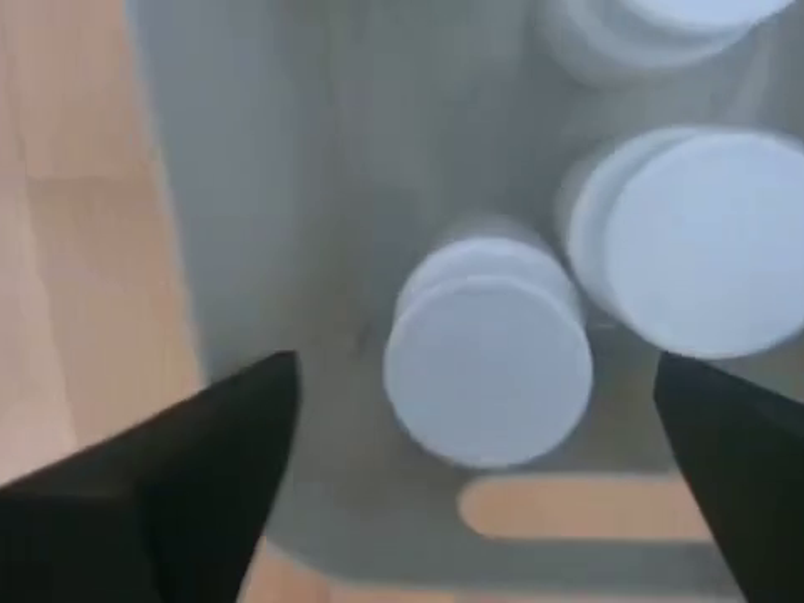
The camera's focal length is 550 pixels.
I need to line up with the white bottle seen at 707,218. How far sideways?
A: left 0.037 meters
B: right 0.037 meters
B
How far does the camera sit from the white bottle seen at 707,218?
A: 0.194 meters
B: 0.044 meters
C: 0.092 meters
C
